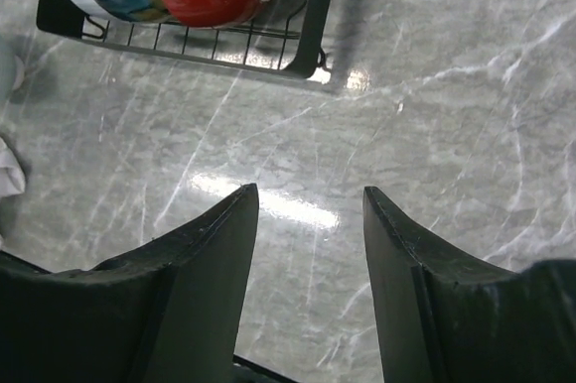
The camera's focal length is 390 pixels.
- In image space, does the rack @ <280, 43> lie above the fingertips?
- Yes.
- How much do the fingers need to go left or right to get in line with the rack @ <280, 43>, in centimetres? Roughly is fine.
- It's 4 centimetres to the left.
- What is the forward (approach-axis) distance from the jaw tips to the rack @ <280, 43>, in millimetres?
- 236 millimetres ahead.
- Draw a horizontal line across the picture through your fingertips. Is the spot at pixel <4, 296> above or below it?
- In the picture, the spot at pixel <4, 296> is below the fingertips.
